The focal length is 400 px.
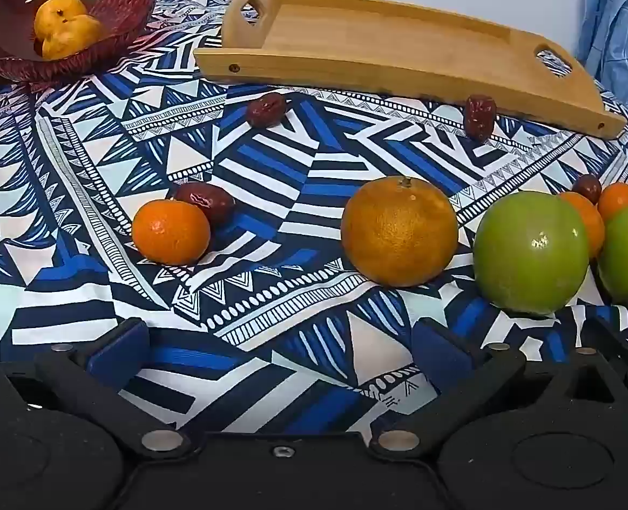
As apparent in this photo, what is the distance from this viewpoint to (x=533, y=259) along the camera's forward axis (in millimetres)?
147

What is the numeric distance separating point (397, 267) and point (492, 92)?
203 millimetres

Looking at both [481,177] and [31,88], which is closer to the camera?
[481,177]

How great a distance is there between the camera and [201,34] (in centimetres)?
37.7

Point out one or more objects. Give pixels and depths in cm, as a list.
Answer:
- red bowl (15,32): 29.4 cm
- empty wooden tray (393,38): 37.0 cm
- blue patterned cloth (69,189): 19.3 cm
- small mandarin (170,232): 15.9 cm

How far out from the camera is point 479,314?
0.162 meters

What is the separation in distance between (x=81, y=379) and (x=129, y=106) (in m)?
0.255

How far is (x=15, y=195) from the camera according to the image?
0.658ft

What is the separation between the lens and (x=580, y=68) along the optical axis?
1.057 ft

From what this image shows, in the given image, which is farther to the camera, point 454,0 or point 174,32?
point 454,0

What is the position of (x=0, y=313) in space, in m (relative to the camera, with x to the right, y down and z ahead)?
(-0.130, 0.028, 0.130)

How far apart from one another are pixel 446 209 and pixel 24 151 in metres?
0.284

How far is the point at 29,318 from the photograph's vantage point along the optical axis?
0.132 metres

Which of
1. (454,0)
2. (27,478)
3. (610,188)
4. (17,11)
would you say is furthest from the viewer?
(454,0)

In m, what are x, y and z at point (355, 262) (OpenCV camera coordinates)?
(0.017, 0.003, 0.171)

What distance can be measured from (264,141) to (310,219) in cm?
7.0

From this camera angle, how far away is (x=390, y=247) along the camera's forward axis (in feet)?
0.514

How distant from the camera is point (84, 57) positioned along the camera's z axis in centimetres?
29.4
